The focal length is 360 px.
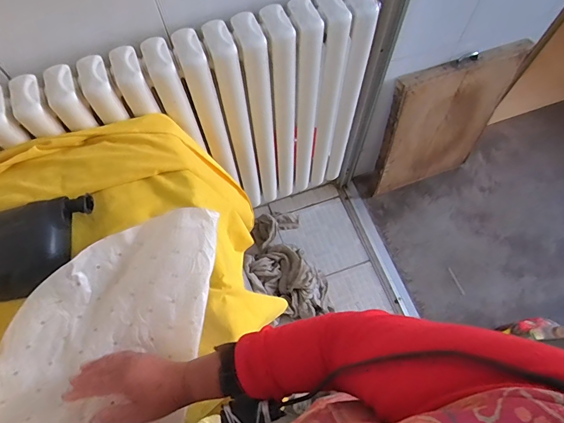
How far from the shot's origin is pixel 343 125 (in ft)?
3.42

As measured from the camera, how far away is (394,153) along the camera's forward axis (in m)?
1.38

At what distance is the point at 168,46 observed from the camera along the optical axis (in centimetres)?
68.3

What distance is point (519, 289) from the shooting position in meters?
1.44

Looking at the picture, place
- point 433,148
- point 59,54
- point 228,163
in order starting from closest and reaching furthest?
point 59,54, point 228,163, point 433,148

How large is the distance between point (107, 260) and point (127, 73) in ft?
1.10

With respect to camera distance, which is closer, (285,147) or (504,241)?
(285,147)

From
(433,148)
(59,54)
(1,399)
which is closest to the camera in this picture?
(1,399)

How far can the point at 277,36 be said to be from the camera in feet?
2.27

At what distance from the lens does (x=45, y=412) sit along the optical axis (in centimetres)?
46.8

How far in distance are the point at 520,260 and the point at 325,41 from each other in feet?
4.24

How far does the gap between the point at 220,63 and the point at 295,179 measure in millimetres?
598

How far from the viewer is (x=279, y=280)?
4.525ft

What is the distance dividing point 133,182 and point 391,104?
0.87 m

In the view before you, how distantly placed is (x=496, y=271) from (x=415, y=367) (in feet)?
4.67

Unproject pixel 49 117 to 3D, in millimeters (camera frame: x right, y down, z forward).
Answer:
(-410, -165, 639)

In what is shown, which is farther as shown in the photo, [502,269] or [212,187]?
[502,269]

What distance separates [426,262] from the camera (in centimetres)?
147.1

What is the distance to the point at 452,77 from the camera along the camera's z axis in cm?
114.1

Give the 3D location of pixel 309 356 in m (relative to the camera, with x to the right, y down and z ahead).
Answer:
(0.030, 0.155, 0.389)

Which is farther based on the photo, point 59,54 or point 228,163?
point 228,163

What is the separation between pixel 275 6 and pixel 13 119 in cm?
52.1

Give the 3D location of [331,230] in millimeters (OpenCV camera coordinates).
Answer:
(206, 82, 1529)
